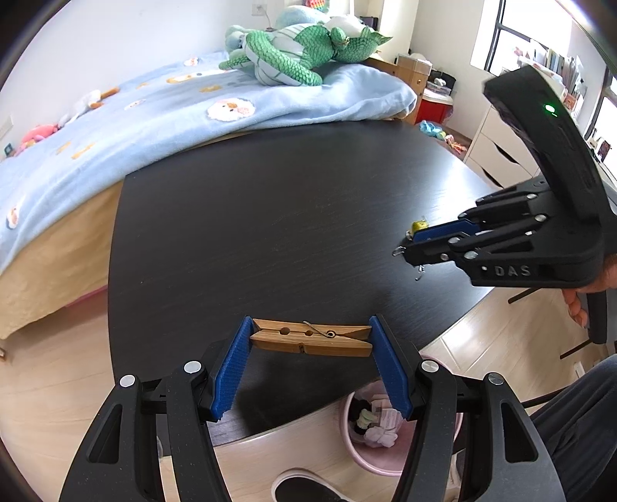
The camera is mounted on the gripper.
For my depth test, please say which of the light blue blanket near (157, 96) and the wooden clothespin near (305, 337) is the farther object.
The light blue blanket

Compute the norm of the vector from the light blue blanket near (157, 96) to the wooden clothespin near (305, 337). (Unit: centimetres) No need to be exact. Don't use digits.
Eighty-four centimetres

